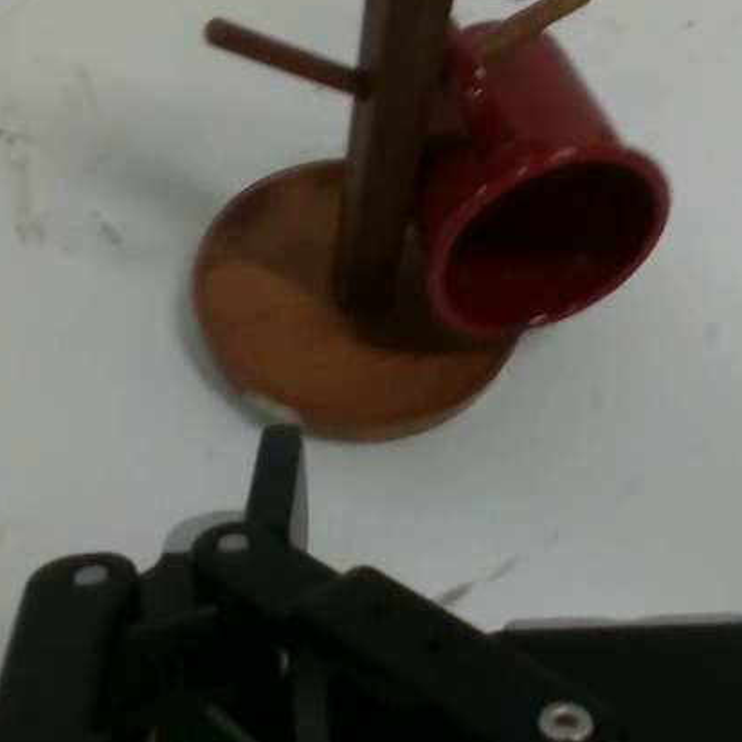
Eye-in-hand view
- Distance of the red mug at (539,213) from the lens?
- Approximately 459 millimetres.
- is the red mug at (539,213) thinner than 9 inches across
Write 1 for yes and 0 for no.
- 1
